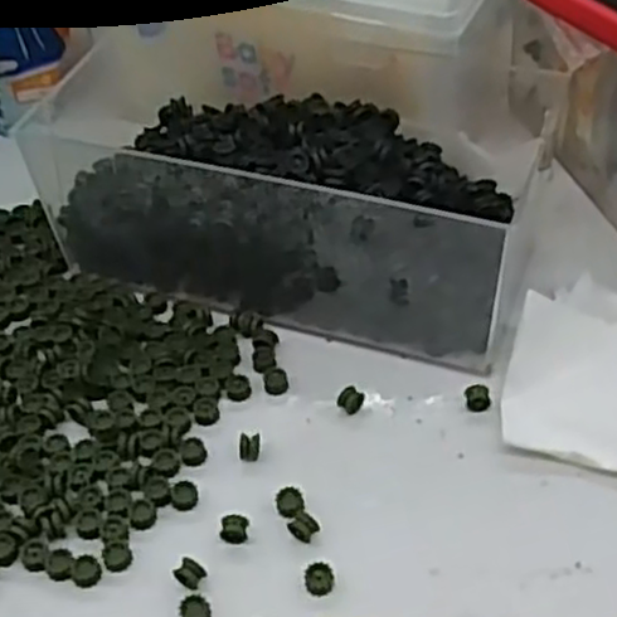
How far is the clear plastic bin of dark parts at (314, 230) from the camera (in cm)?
36.2
